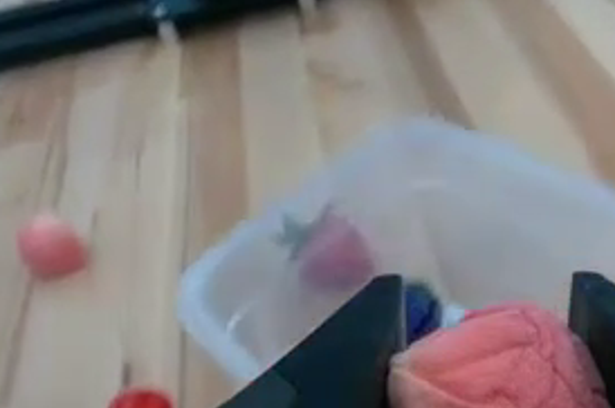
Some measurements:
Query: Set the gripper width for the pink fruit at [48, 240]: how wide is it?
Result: Around 3.3 cm.
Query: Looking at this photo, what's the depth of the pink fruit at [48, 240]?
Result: Around 36.0 cm.
